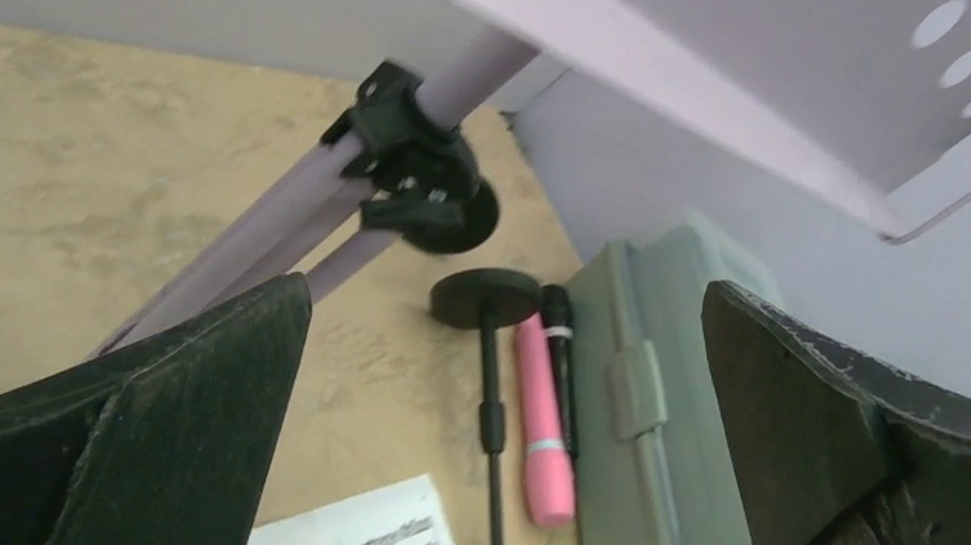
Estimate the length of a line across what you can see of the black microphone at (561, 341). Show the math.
True span ≈ 17.3 cm
Edge pixels: (552, 285), (577, 437)
Apparent span = √((577 − 552)² + (437 − 285)²) = 154 px
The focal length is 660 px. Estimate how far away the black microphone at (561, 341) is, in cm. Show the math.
Distance = focal length × true span ÷ apparent span = 660 × 17.3 ÷ 154 = 74.1 cm
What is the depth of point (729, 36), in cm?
19.5
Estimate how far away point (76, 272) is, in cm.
43.7
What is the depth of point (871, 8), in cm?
20.7
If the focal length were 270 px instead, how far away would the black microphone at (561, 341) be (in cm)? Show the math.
Distance = focal length × true span ÷ apparent span = 270 × 17.3 ÷ 154 = 30.3 cm
